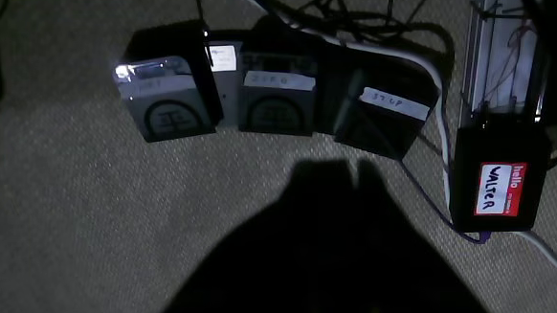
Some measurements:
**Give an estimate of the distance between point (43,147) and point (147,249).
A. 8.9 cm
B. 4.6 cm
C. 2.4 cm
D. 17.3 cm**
D.

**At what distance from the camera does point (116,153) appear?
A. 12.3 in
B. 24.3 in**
B.

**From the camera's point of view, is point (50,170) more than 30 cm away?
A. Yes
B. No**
A.

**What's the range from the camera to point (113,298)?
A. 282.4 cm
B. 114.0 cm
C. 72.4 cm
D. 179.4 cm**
C.

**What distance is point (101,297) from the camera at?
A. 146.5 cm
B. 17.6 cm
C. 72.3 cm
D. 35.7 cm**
C.

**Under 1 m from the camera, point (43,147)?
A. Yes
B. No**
A.

